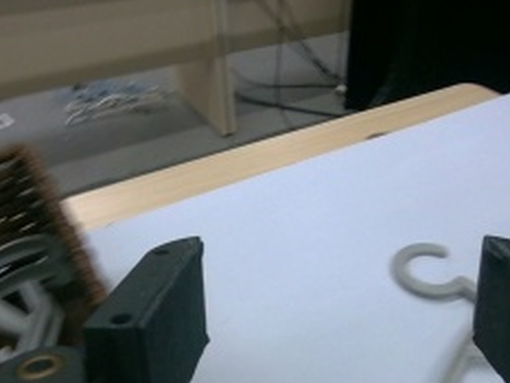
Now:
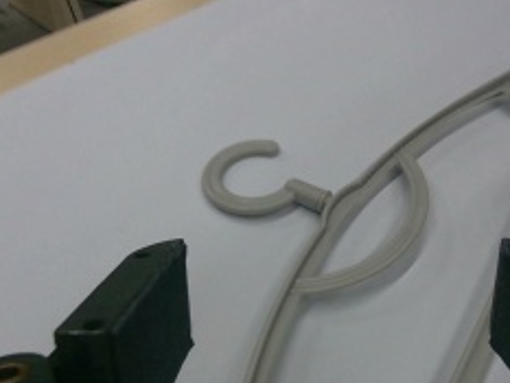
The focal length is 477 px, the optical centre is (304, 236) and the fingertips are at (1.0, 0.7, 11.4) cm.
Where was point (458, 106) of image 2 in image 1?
out of view
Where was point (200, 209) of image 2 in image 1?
[388, 285]
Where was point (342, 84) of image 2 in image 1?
[496, 213]
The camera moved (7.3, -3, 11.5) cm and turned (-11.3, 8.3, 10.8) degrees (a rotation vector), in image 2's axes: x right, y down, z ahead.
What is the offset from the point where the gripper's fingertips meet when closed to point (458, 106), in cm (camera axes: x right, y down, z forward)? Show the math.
Same point in image 1: out of view, so can't triangulate
Depth ≈ 31.7 cm
Right of the camera = (x - centre x) * depth / focal length = (458 - 304) * 31.7 / 477 = 10.2 cm
Down from the camera = (y - centre y) * depth / focal length = (106 - 236) * 31.7 / 477 = -8.6 cm
From the fingertips = (right, down, depth) - fingertips = (10.2, -8.6, 31.7) - (1.0, 0.7, 11.4) = (9.2, -9.3, 20.3) cm
Is that point where the fingertips would close? no
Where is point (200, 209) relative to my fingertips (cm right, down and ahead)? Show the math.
Same point in image 1: (388, 285)
Lens distortion: small
Corrected for the turn = (388, 285) rotated by (11.3, -8.3, -10.8) degrees = (317, 181)
Parallax in x = 317 - 200 = 117 px
Pixels from centre = 317 - 304 = 13 px
Depth = (focal length * move right - pixels from centre * move ahead) / parallax = (477 * 7.3 - 13 * 11.5) / 117 = (3482.1 - 149.5) / 117 = 3332.6 / 117 = 28.5 cm
Right of the camera = (x - centre x) * depth / focal length = (200 - 304) * 28.5 / 477 = -6.2 cm
Down from the camera = (y - centre y) * depth / focal length = (209 - 236) * 28.5 / 477 = -1.6 cm
From the fingertips = (right, down, depth) - fingertips = (-6.2, -1.6, 28.5) - (1.0, 0.7, 11.4) = (-7.2, -2.3, 17.1) cm
Is that point where the fingertips would close? no
